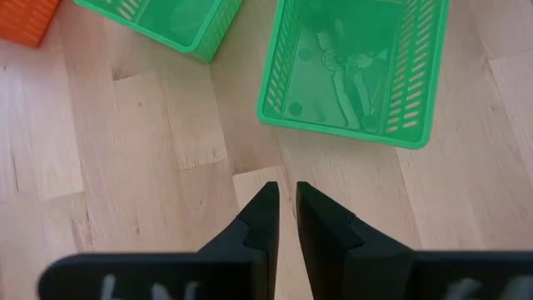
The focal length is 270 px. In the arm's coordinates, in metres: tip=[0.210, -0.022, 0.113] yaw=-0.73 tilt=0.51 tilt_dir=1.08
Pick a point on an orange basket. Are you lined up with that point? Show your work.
Orange basket: at (27, 15)
Going straight down, the gripper lands at: (297, 190)
Gap right in the picture ≈ -0.240 m
Gap up in the picture ≈ 0.157 m
Picture right, in the arm's axes = (cos(yaw), sin(yaw)) = (cos(-0.73), sin(-0.73)) = (0.745, -0.667)
Picture up, in the arm's axes = (-sin(yaw), cos(yaw)) = (0.667, 0.745)
Move = gap right * picture right + gap up * picture up = -0.240 * (0.745, -0.667) + 0.157 * (0.667, 0.745) = (-0.074, 0.277) m
Target = tip + move = (0.210, -0.022) + (-0.074, 0.277) = (0.136, 0.255) m
Length of the move = sqrt((-0.074)^2 + 0.277^2) = 0.287 m
Lined up (within 0.02 m)? 0.287 >= 0.02, so no
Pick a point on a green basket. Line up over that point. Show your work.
Green basket: at (351, 76)
Going straight down, the gripper lands at: (297, 190)
Gap right in the picture ≈ 0.048 m
Gap up in the picture ≈ 0.099 m
Picture right, in the arm's axes = (cos(yaw), sin(yaw)) = (cos(-0.73), sin(-0.73)) = (0.745, -0.667)
Picture up, in the arm's axes = (-sin(yaw), cos(yaw)) = (0.667, 0.745)
Move = gap right * picture right + gap up * picture up = 0.048 * (0.745, -0.667) + 0.099 * (0.667, 0.745) = (0.102, 0.042) m
Target = tip + move = (0.210, -0.022) + (0.102, 0.042) = (0.312, 0.020) m
Length of the move = sqrt(0.102^2 + 0.042^2) = 0.110 m
Lined up already (within 0.02 m)? 0.110 >= 0.02, so no
